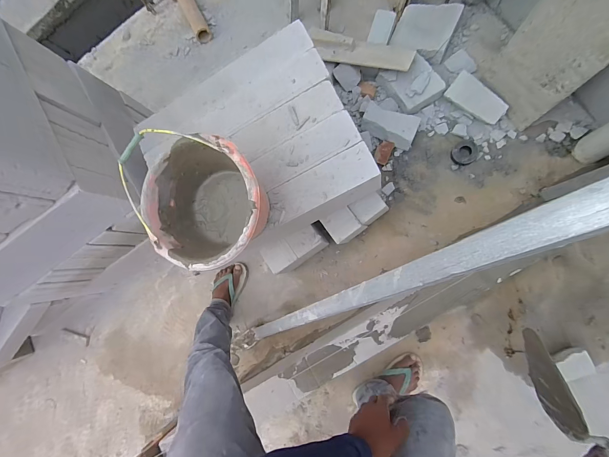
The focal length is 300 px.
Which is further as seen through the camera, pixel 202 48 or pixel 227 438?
pixel 202 48

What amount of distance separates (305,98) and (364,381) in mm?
929

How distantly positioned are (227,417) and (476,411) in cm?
86.2

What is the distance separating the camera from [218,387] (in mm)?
668

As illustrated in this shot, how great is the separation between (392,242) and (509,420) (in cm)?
67.9

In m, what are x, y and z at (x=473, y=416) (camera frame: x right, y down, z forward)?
(0.564, 0.627, 0.991)

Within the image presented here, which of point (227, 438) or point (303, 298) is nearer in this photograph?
point (227, 438)

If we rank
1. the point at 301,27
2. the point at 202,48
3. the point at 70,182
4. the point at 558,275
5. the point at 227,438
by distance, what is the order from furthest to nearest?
1. the point at 202,48
2. the point at 558,275
3. the point at 301,27
4. the point at 70,182
5. the point at 227,438

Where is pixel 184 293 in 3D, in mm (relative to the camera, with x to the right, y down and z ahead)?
(-491, 266, 1223)

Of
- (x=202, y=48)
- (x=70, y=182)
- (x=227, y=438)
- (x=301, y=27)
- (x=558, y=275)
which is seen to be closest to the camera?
(x=227, y=438)

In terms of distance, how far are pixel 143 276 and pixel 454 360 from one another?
4.105 feet

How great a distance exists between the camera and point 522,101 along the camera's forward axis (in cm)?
93.4

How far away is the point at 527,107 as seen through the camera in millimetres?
927

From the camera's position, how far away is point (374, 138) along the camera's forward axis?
1096 millimetres

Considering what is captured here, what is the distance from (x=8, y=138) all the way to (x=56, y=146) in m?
0.116

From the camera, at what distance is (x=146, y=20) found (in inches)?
52.85

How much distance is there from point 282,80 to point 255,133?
6.40 inches

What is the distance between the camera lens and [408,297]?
34.57 inches

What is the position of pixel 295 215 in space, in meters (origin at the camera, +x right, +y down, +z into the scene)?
(-0.022, -0.034, 0.779)

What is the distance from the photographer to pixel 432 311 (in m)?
0.861

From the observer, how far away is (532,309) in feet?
3.179

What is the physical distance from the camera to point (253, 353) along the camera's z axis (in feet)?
3.812

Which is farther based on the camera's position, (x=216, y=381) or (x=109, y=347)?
(x=109, y=347)
